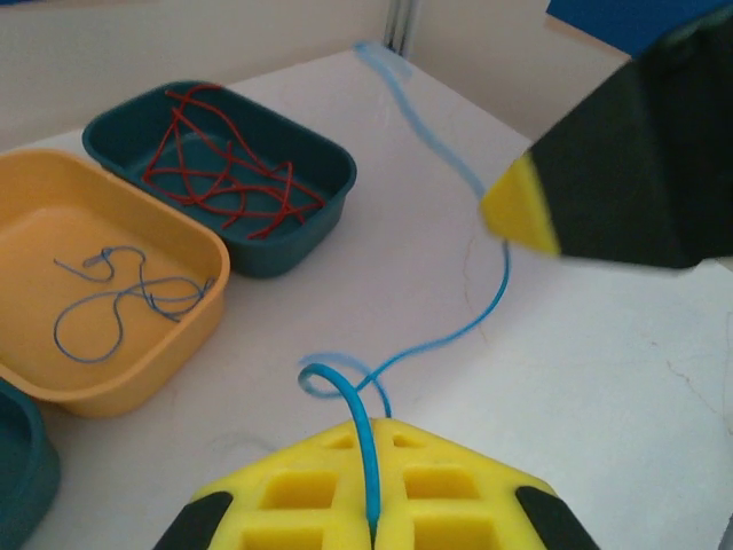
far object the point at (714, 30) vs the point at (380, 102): point at (380, 102)
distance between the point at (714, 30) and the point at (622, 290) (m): 0.426
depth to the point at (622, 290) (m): 0.477
